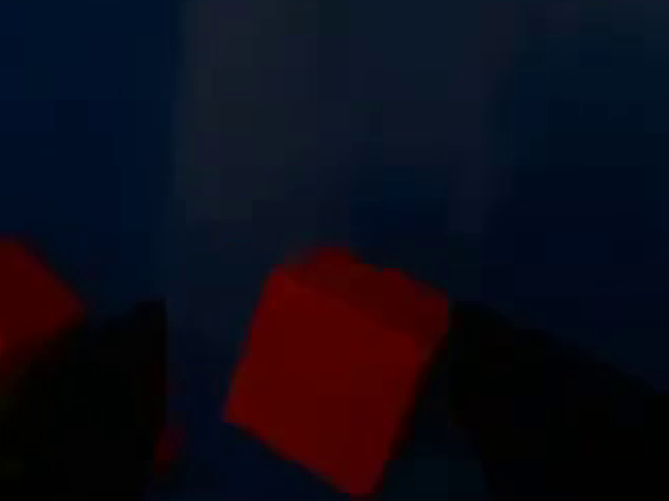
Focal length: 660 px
distance camera the surface at column 479, row 109
In cm, please. Leave out the unit.
11.9
Between the red block at column 336, row 365 and the surface at column 299, row 103, how far is it, in cm? Leave out the unit.
5.2
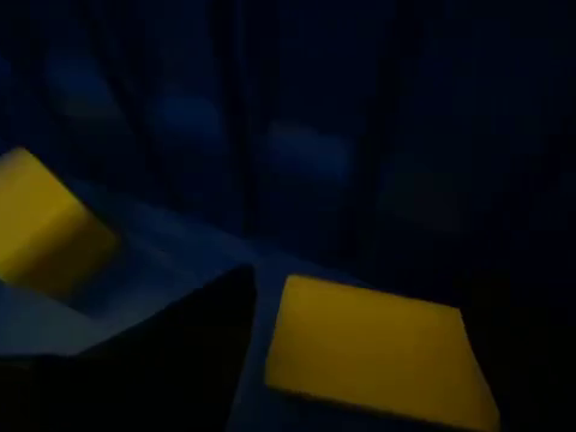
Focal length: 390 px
distance camera the yellow block at column 372, row 349
In cm, please. Leave out the unit.
10.2
Between the yellow block at column 372, row 349 and the surface at column 108, row 175, how far is it, in cm? Leave out the unit.
11.1
